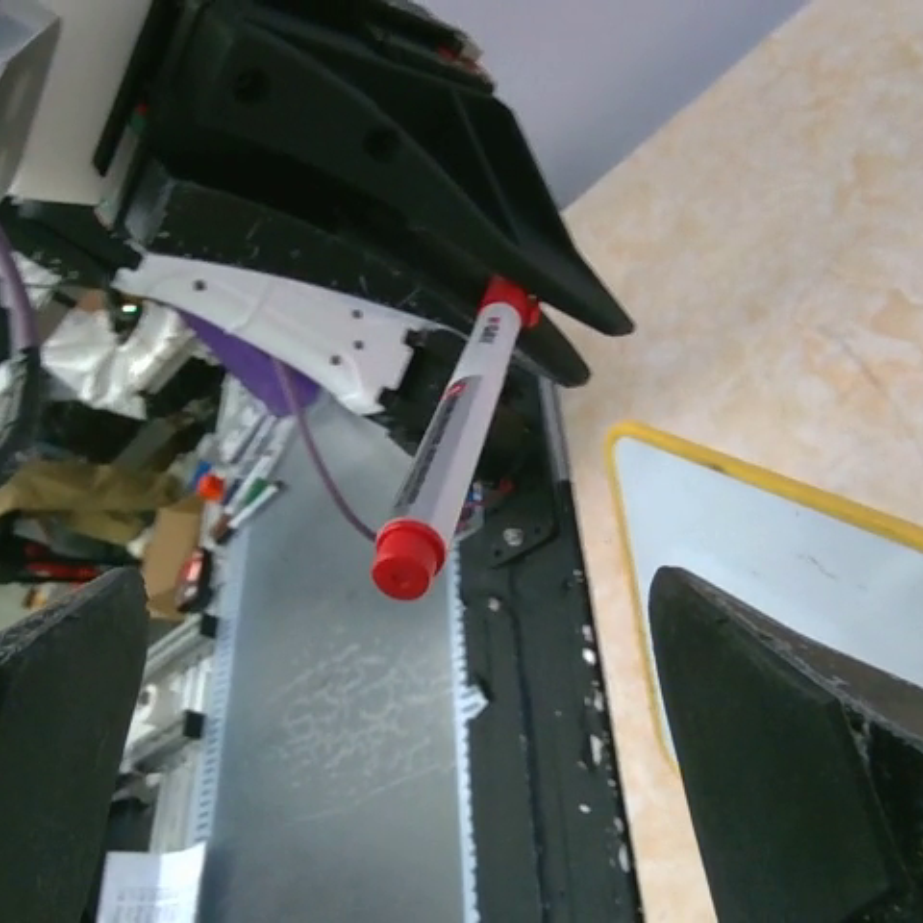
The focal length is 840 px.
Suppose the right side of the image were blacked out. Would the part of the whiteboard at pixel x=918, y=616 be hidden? yes
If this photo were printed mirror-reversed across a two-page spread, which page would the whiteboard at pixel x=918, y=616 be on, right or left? left
